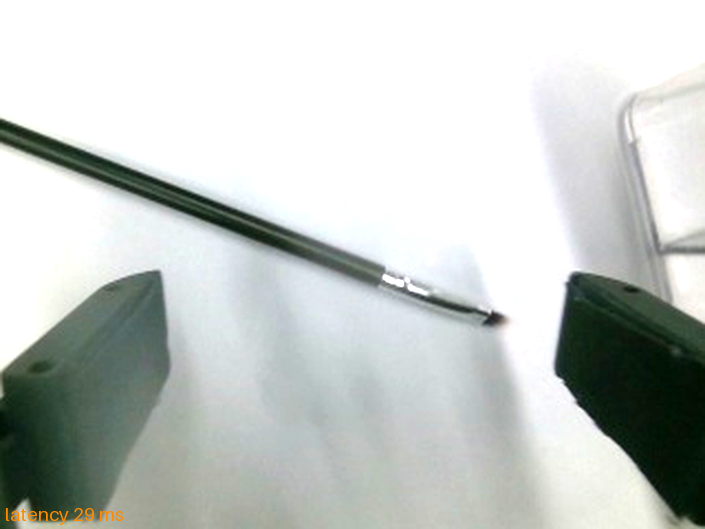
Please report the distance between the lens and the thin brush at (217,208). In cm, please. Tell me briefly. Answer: Estimated at 12.0cm.
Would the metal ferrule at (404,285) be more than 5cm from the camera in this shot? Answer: Yes
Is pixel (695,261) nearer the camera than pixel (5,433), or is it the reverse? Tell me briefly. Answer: The closer one is pixel (5,433).
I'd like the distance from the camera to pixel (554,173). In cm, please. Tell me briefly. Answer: Roughly 13.3cm from the viewpoint.
